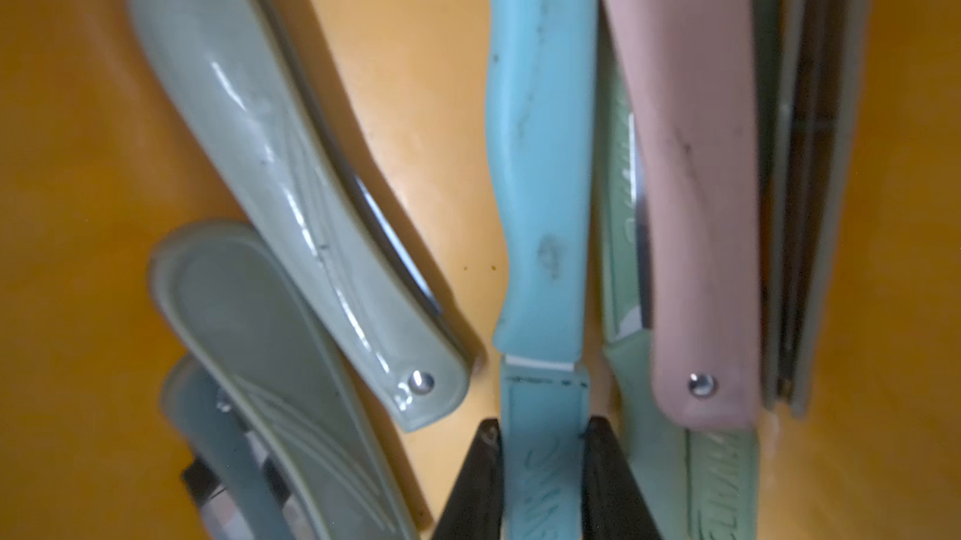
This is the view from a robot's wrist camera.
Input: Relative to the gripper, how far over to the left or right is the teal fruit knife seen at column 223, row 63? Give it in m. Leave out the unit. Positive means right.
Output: -0.054
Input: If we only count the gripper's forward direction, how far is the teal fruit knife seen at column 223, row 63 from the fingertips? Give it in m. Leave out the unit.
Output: 0.009
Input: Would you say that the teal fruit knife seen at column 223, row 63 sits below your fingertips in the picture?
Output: no
